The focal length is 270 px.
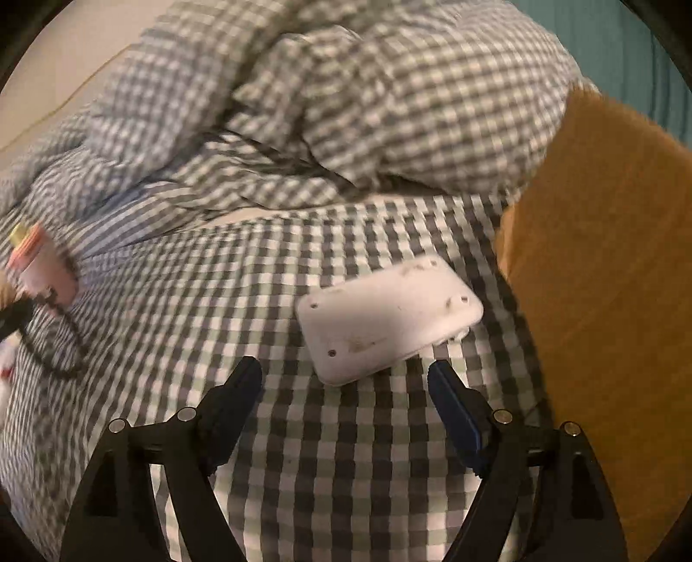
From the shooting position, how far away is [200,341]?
0.577 ft

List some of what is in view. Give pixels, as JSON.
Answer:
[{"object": "cardboard box", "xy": [605, 281]}]

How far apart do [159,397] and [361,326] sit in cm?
15.2

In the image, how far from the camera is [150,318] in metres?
0.20

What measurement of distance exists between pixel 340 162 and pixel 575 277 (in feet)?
0.68

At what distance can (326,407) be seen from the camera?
5.40 inches

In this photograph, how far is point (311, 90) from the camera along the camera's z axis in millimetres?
175

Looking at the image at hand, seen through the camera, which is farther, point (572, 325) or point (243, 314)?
point (243, 314)

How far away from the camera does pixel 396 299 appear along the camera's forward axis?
0.16 m

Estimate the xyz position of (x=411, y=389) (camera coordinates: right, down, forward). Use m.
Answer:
(0.036, 0.055, 0.139)

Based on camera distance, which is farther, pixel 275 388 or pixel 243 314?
pixel 243 314

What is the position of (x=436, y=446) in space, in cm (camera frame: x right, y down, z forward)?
(4.6, 8.0, 11.4)

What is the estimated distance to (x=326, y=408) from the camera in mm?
137

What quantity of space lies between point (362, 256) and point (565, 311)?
159 mm

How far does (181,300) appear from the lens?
20.5 centimetres

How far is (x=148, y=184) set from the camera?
250 mm

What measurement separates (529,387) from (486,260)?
0.10m

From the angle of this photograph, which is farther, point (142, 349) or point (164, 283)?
point (164, 283)
